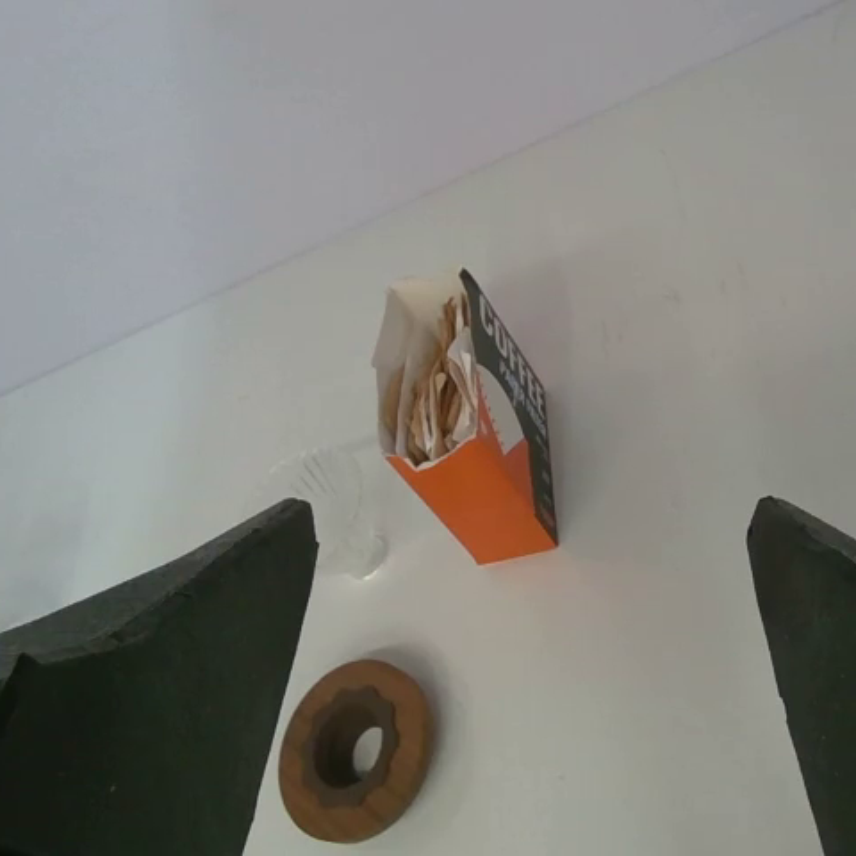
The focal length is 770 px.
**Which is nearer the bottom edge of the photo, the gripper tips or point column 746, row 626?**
point column 746, row 626

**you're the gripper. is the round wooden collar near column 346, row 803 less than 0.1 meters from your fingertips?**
no

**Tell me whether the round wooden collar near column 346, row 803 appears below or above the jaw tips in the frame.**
below

